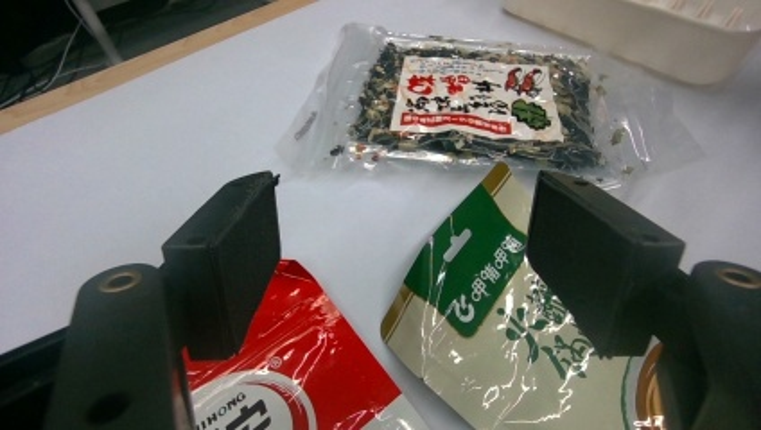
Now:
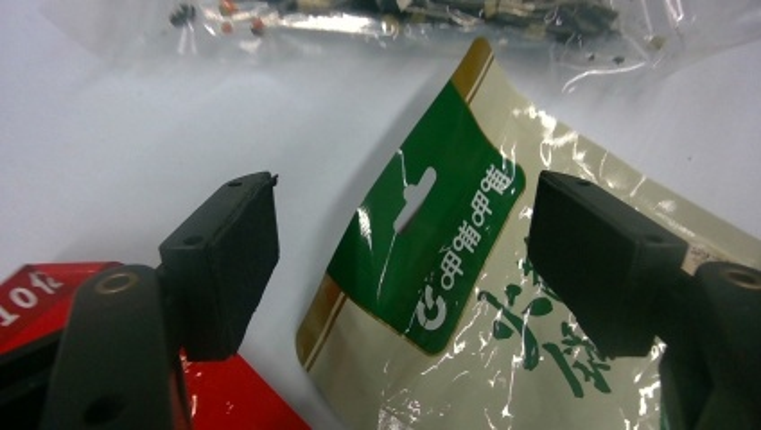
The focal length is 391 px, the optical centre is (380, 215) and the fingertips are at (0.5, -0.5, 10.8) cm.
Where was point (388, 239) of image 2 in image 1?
[440, 262]
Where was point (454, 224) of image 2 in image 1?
[482, 263]
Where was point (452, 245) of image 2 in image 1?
[480, 274]
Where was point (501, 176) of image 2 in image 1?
[516, 242]
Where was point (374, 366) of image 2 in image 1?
[426, 335]
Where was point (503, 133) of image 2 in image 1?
[518, 218]
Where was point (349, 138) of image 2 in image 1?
[422, 217]
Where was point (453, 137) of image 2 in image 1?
[483, 213]
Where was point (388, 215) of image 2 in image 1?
[441, 250]
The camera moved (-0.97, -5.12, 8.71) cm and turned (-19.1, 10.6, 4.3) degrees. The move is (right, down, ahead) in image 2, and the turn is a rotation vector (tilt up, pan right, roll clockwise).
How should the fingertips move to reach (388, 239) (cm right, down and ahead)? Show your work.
In image 1: (440, 262)
Lens distortion: small
Without the rotation = (440, 262) rotated by (19.1, -10.6, -4.3) degrees = (365, 128)
Disparity in y = 128 - 239 = -111 px
Pixels from centre = 128 - 215 = -87 px
Depth = (focal length * move down - pixels from centre * move ahead) / disparity = (391 * (-5.12) - (-87) * 8.71) / (-111) = (-2001.92 - (-757.77)) / (-111) = -1244.15 / (-111) = 11.2 cm
Right of the camera = (x - centre x) * depth / focal length = (388 - 380) * 11.2 / 391 = 0.2 cm
Down from the camera = (y - centre y) * depth / focal length = (239 - 215) * 11.2 / 391 = 0.7 cm
From the fingertips = (right, down, depth) - fingertips = (0.2, 0.7, 11.2) - (0.5, -0.5, 10.8) = (-0.3, 1.2, 0.4) cm
If I closed now, would that point be between the fingertips? maybe
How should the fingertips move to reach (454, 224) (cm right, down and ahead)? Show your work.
In image 1: (482, 263)
Lens distortion: small
Without the rotation = (482, 263) rotated by (19.1, -10.6, -4.3) degrees = (406, 126)
Disparity in y = 126 - 224 = -98 px
Pixels from centre = 126 - 215 = -89 px
Depth = (focal length * move down - pixels from centre * move ahead) / disparity = (391 * (-5.12) - (-89) * 8.71) / (-98) = (-2001.92 - (-775.19)) / (-98) = -1226.73 / (-98) = 12.5 cm
Right of the camera = (x - centre x) * depth / focal length = (454 - 380) * 12.5 / 391 = 2.4 cm
Down from the camera = (y - centre y) * depth / focal length = (224 - 215) * 12.5 / 391 = 0.3 cm
From the fingertips = (right, down, depth) - fingertips = (2.4, 0.3, 12.5) - (0.5, -0.5, 10.8) = (1.9, 0.8, 1.7) cm
If I closed now, would that point be between the fingertips? maybe
